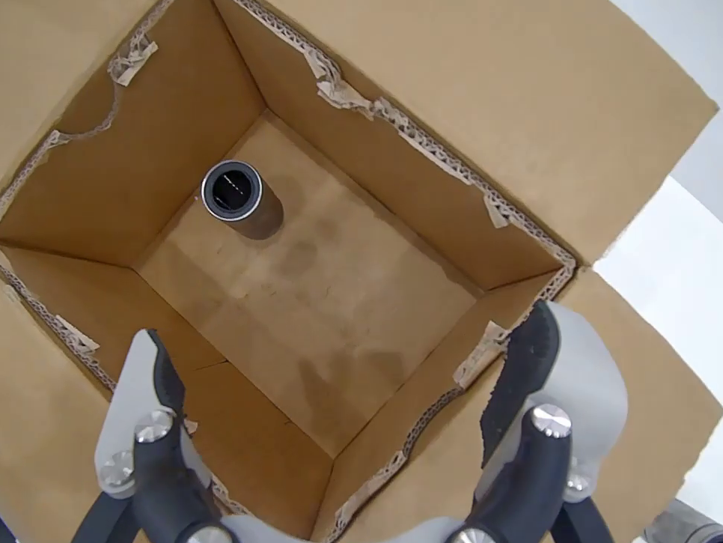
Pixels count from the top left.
How far do you reckon the cardboard box at pixel (454, 121) is from the metal cylinder at pixel (235, 192)? Answer: 205 mm
Please tell me the depth of the cardboard box as seen from the camera. Answer: 189 mm
what length is the metal cylinder at pixel (235, 192) Answer: 77 mm
Would the metal cylinder at pixel (235, 192) make it through a 66 mm-wide passage? Write 1 for yes and 0 for no. Answer: 1
What's the depth to the metal cylinder at pixel (235, 192)? Answer: 316 mm
